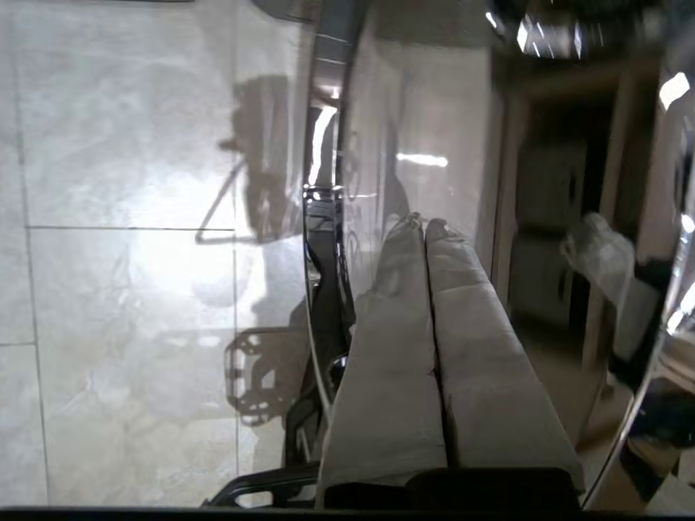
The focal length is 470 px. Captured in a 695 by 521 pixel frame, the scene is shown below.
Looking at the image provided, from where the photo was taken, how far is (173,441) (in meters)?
0.937

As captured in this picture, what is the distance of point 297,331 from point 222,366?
0.157m

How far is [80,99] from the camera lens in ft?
2.654

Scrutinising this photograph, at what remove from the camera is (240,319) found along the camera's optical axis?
92.5 centimetres

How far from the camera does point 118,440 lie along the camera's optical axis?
0.912m

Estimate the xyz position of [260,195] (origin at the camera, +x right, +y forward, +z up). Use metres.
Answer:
(-0.160, 0.896, 0.124)

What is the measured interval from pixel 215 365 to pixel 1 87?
576 mm

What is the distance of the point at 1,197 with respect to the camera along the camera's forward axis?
80.7cm

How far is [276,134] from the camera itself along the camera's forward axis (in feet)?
2.900

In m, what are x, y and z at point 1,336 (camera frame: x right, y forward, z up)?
(-0.586, 0.839, -0.129)

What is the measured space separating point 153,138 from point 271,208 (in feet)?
0.762

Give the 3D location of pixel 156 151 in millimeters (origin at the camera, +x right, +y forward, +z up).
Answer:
(-329, 845, 190)

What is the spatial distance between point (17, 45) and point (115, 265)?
0.371 metres

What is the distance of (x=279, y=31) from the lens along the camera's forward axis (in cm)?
84.7

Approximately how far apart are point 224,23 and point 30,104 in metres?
0.341

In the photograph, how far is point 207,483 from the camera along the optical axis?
3.174 feet

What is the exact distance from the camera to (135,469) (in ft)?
3.050

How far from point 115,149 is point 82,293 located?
25.8 cm
